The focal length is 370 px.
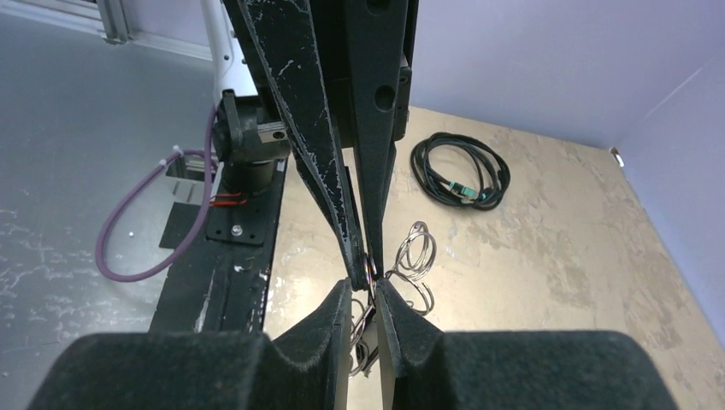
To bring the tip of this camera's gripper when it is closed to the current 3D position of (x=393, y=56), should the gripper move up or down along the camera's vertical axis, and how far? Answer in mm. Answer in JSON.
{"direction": "up", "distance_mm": 80}

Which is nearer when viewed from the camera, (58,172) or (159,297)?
(159,297)

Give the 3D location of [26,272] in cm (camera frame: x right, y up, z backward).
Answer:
(-35.0, -6.4, -37.5)

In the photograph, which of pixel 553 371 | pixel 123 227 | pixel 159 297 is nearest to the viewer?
pixel 553 371

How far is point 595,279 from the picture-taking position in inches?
23.30

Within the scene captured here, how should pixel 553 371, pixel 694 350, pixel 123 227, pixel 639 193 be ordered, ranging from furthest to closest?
pixel 639 193 → pixel 694 350 → pixel 123 227 → pixel 553 371

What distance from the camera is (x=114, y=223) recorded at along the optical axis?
429mm

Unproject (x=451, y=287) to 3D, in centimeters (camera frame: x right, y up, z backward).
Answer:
(11.3, -10.6, -51.0)

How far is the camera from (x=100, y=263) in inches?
14.62

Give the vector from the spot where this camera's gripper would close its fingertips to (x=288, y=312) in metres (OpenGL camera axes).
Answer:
(-0.092, -0.093, -0.284)

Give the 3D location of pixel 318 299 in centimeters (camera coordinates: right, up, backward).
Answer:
(-6.2, -10.8, -45.1)

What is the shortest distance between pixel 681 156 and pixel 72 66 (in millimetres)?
1072

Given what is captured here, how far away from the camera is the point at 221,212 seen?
470mm

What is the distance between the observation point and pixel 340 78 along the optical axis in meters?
0.137

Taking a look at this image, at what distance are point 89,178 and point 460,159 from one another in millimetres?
558

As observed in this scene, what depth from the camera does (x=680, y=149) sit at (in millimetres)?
718

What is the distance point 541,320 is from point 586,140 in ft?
1.734

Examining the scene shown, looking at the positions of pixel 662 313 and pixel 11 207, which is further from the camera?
pixel 662 313

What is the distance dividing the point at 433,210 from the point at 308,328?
0.510m

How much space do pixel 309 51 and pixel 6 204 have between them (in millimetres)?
479

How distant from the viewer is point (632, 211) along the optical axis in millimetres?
730

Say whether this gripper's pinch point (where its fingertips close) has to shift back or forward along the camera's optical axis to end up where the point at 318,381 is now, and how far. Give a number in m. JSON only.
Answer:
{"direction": "back", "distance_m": 0.093}

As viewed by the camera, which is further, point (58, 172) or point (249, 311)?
point (58, 172)

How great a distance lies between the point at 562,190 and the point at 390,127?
26.34 inches

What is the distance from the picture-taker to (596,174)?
767mm

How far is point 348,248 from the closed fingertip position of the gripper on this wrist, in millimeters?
14

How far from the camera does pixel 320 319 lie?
91 millimetres
